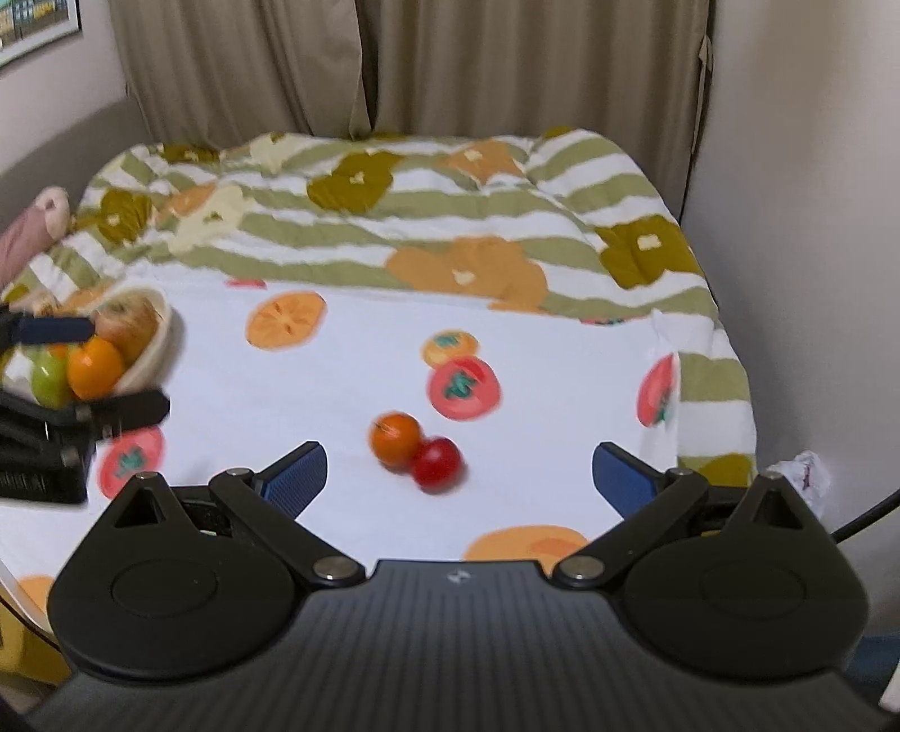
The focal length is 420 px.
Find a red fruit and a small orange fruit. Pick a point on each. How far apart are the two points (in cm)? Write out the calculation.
Red fruit: pixel (437, 462), depth ≈ 26.0 cm
Small orange fruit: pixel (395, 440), depth ≈ 26.7 cm
Gap in the image plane ≈ 3.1 cm
Depth gap = 26.7 − 26.0 = 0.7 cm
Distance = √(gap in the image plane² + depth gap²) = √(3.1² + 0.7²) = 3.2 cm
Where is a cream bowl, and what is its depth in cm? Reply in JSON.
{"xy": [155, 349], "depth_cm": 32.7}
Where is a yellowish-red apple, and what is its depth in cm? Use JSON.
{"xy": [127, 324], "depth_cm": 31.1}
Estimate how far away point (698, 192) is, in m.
1.090
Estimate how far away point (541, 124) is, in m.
1.190
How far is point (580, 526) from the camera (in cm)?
24.6
